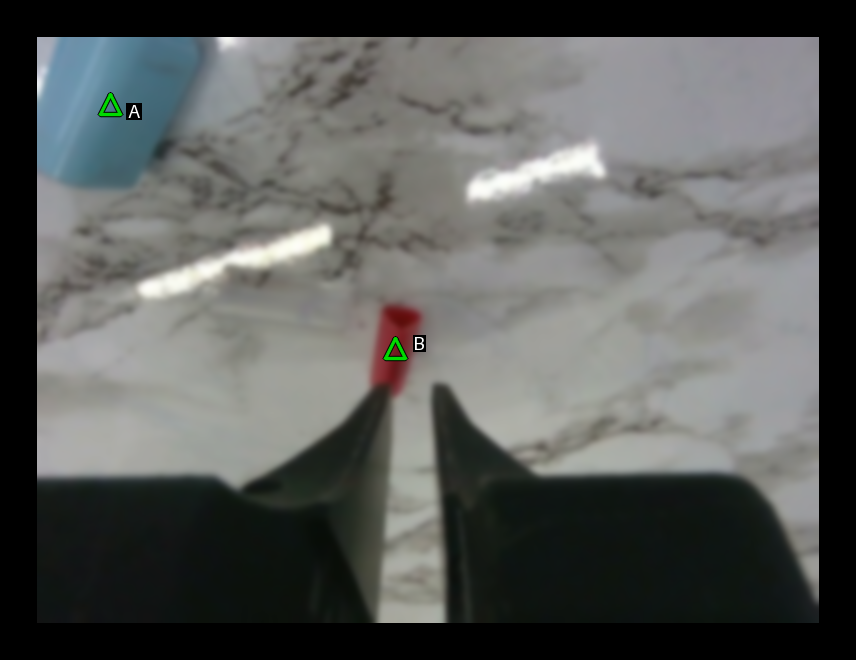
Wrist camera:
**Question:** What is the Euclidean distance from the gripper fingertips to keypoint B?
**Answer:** 1.6 cm

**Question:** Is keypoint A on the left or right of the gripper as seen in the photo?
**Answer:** left

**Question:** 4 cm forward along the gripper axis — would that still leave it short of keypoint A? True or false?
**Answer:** false

